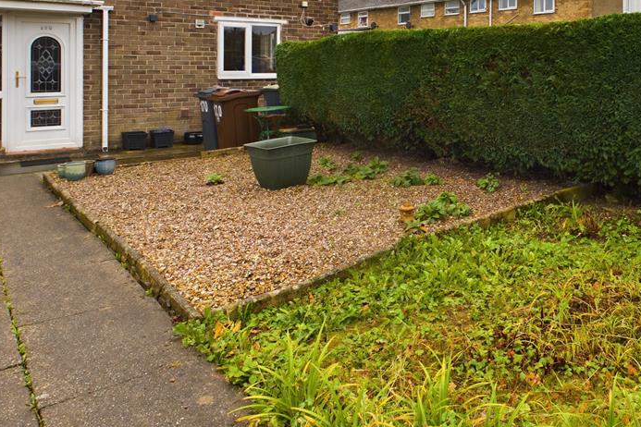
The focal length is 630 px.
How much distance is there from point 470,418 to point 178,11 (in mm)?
12583

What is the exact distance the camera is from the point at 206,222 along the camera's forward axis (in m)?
7.12

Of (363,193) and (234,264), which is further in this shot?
(363,193)

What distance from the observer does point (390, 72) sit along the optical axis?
952 centimetres

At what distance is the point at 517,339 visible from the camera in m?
3.68

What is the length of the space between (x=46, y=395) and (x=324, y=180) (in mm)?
5550

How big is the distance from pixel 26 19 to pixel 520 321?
1161 cm

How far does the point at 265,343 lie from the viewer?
4077 mm

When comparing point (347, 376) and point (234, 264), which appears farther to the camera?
point (234, 264)

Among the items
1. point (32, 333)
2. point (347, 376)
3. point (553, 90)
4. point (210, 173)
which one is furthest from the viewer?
point (210, 173)

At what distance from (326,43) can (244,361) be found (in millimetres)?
8402

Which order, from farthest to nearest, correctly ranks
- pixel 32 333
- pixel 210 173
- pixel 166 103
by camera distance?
pixel 166 103 > pixel 210 173 > pixel 32 333

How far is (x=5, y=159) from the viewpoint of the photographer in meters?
12.5

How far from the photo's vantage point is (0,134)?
1272 centimetres

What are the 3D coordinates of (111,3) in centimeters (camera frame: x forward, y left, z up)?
(1319, 384, 406)

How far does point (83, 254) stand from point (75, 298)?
1237 millimetres

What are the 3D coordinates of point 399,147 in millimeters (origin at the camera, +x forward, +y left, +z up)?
(9968, -1296, 1055)

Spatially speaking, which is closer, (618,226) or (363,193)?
(618,226)

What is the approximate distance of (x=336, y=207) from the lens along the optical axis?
7.43 meters

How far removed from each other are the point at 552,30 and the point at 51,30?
9.60 meters

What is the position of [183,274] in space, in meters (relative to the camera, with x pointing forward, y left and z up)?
(5.37, 1.02, -0.48)

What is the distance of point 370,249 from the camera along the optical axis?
5.72 m

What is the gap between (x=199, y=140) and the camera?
14151 millimetres
